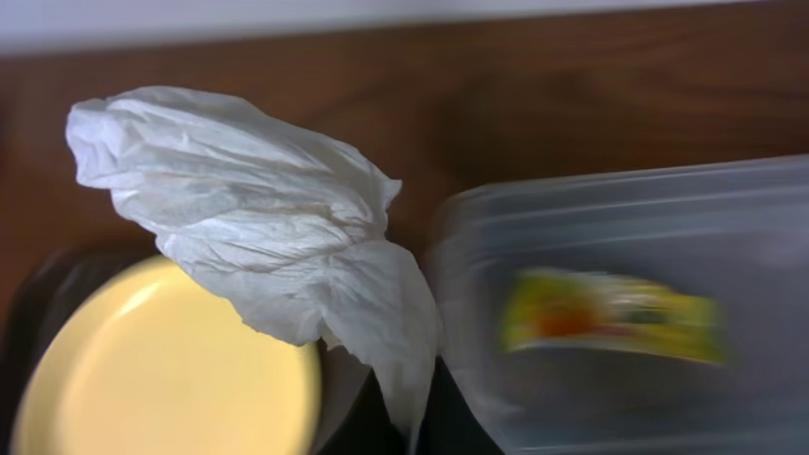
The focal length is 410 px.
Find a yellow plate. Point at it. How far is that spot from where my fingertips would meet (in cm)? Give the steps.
Where the fingertips would meet: pixel (399, 376), depth ~ 9.5 cm
Yellow plate: pixel (161, 381), depth ~ 27.6 cm
Ahead = object depth - fingertip depth = 27.6 - 9.5 = 18.1 cm
Right of the fingertips ~ -16.2 cm
Down from the fingertips ~ 7.1 cm
Straight-line distance = sqrt(ahead**2 + right**2 + down**2) = sqrt(18.1**2 + (-16.2)**2 + 7.1**2) = 25.3 cm
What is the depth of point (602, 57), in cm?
35.6
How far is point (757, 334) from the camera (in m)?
0.273
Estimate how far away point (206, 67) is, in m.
0.367
